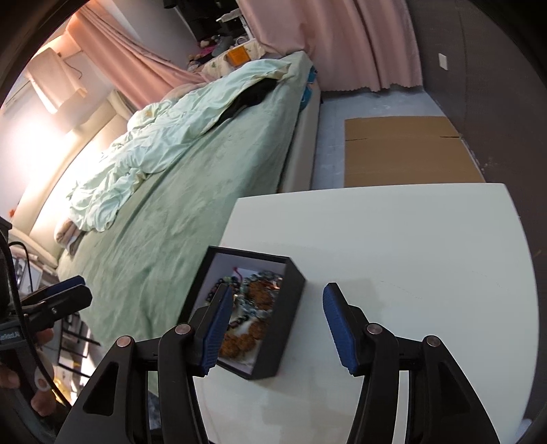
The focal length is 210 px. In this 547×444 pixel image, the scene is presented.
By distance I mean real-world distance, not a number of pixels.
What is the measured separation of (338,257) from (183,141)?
0.638 metres

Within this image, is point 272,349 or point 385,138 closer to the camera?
point 272,349

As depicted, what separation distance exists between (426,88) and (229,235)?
166.0 cm

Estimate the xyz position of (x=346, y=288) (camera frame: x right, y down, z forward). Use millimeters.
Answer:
(73, 55, 205)

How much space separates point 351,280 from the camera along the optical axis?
207 millimetres

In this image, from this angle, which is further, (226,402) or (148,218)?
(148,218)

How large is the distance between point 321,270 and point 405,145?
3.133 ft

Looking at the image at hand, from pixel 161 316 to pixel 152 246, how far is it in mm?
171

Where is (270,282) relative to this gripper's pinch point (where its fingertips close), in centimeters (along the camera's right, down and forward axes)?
(-0.7, 1.5, 9.4)

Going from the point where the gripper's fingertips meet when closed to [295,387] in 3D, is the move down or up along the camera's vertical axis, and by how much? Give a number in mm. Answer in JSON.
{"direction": "down", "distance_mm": 114}

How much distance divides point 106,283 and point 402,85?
1.894 m

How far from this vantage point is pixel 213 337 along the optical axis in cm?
7.7

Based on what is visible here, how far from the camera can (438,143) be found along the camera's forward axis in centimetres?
73.9

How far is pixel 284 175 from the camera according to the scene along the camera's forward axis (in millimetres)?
601

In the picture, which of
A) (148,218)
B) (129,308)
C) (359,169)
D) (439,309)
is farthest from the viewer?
(359,169)

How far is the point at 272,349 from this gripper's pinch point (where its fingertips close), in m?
0.076

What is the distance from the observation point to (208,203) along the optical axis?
0.383 metres

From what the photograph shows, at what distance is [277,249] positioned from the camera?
265mm

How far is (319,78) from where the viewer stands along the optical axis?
3.806 ft

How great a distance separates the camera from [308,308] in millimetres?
211

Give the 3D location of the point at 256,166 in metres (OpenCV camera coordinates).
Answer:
(-0.042, -0.145, 0.428)

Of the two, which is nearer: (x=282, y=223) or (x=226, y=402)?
(x=226, y=402)

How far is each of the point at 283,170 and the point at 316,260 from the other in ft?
1.447

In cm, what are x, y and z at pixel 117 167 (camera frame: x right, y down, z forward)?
(-72.5, -30.8, 72.0)

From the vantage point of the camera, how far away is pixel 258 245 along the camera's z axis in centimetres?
28.1

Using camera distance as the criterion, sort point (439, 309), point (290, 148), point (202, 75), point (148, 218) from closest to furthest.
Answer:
point (439, 309)
point (148, 218)
point (290, 148)
point (202, 75)

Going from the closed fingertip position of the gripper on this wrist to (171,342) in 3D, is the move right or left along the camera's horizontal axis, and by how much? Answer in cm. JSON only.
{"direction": "left", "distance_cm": 4.0}
